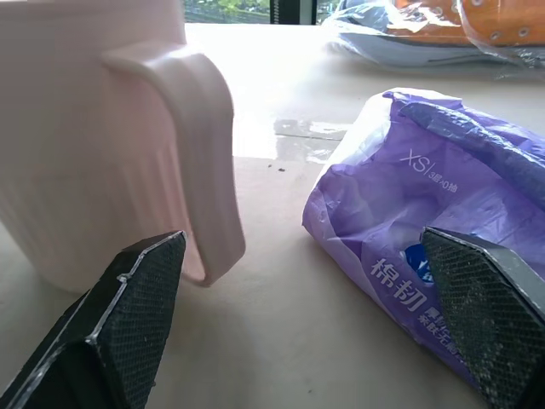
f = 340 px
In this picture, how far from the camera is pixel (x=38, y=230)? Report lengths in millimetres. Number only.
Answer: 108
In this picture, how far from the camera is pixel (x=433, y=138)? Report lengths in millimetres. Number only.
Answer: 127
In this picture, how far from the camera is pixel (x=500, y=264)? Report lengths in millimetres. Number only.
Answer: 69
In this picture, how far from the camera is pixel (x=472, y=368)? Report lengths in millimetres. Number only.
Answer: 75
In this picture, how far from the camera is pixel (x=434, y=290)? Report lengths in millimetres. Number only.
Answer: 104
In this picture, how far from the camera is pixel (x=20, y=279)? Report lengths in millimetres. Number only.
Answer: 136
